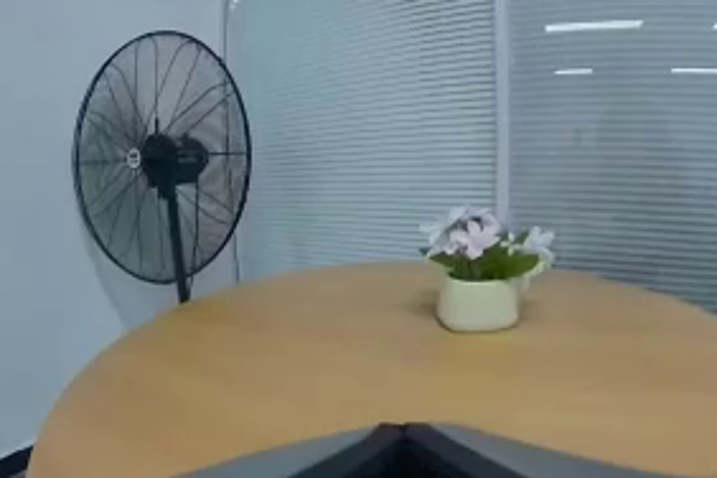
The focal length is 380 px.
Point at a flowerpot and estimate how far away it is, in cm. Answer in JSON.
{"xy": [476, 308], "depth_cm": 54.7}
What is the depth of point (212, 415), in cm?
34.5
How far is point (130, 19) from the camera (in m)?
1.18
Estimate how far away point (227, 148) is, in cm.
119.2
